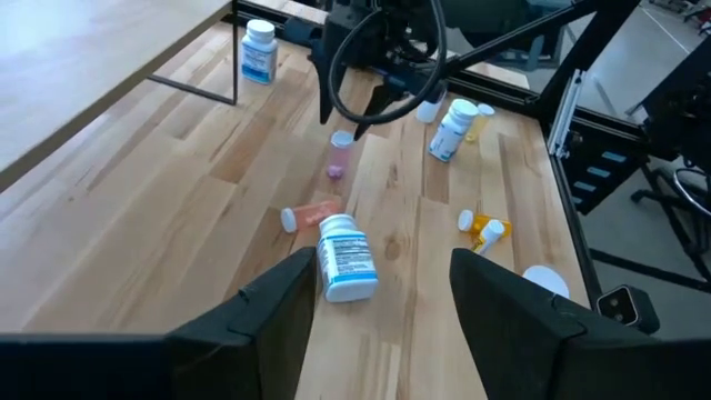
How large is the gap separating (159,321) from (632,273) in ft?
6.566

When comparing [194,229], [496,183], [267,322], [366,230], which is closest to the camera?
[267,322]

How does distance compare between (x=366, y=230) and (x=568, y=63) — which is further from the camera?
(x=568, y=63)

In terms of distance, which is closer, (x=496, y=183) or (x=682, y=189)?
(x=496, y=183)

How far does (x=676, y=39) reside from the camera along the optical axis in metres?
4.518

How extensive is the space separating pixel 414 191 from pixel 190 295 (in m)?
0.299

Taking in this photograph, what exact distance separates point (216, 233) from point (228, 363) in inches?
14.08

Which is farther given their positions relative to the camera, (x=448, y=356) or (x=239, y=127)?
(x=239, y=127)

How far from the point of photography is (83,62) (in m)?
0.281

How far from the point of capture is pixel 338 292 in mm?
342

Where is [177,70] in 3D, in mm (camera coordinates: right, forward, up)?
(-278, 549, 203)

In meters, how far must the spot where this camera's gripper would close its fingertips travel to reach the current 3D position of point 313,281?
0.026

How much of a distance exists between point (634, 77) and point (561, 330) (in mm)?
4348

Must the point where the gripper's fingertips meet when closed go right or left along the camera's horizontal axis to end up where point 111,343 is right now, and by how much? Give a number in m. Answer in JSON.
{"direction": "left", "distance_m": 0.034}

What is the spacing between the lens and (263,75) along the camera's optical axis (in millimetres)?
563

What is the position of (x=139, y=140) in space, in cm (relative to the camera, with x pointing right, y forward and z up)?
(-26.8, 43.9, 7.7)

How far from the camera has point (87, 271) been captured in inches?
12.71

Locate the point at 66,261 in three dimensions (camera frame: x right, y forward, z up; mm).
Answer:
(-265, 324, -54)

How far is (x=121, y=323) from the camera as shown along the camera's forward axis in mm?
301

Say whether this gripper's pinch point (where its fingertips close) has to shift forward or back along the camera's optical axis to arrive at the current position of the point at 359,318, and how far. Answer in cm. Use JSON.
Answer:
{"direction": "forward", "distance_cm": 24.4}

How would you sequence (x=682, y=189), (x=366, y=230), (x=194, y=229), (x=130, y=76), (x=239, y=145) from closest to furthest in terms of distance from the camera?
1. (x=130, y=76)
2. (x=194, y=229)
3. (x=366, y=230)
4. (x=239, y=145)
5. (x=682, y=189)

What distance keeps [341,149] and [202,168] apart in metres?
0.169

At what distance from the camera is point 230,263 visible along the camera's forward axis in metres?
0.360

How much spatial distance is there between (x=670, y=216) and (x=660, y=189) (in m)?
0.179

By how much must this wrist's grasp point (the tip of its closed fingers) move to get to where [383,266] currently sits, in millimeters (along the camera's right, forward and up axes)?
(19, 291, -51)

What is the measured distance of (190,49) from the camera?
0.593 metres

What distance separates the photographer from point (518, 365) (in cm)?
7.1
